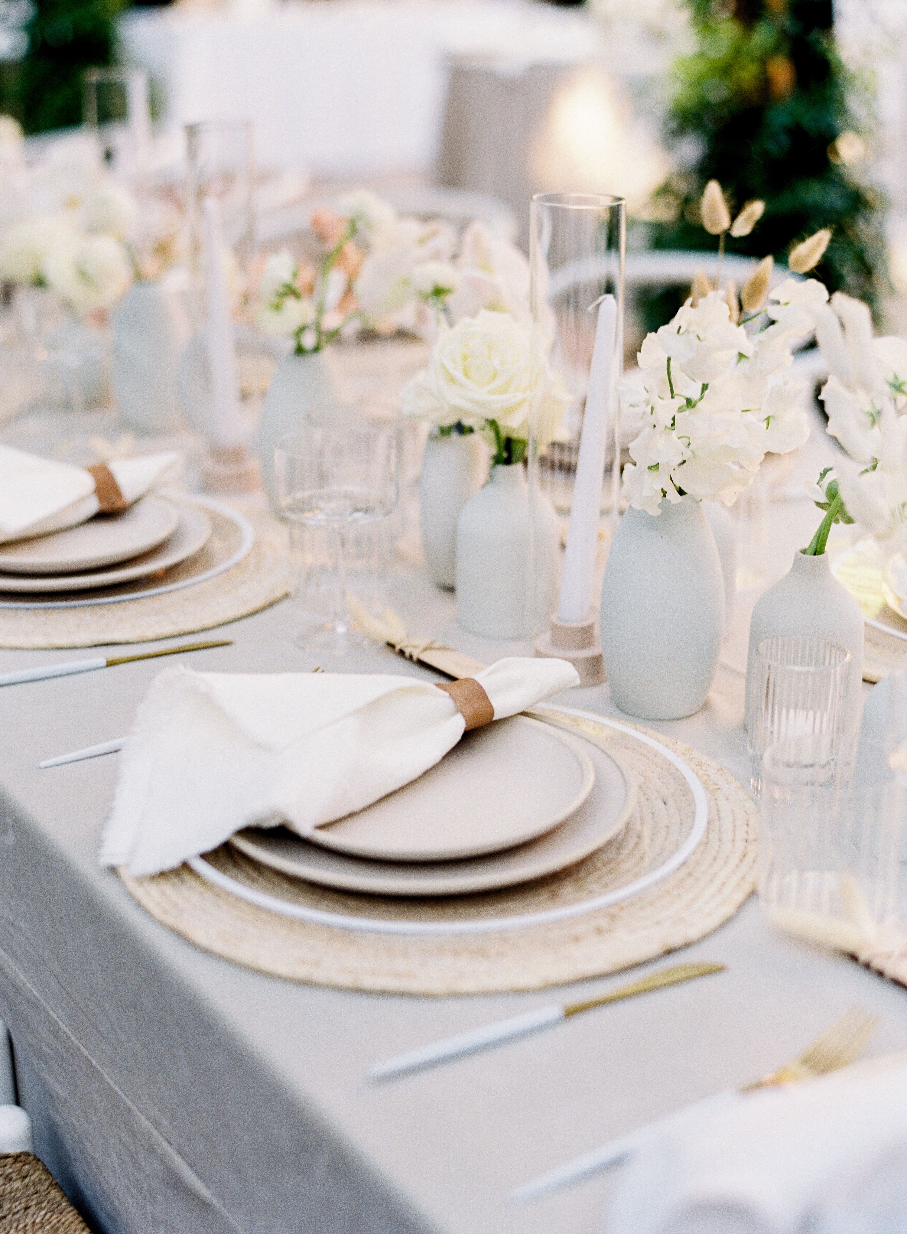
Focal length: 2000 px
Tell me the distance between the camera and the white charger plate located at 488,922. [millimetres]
1101
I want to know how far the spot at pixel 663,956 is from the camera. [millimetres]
1090
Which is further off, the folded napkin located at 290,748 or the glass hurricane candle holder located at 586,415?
glass hurricane candle holder
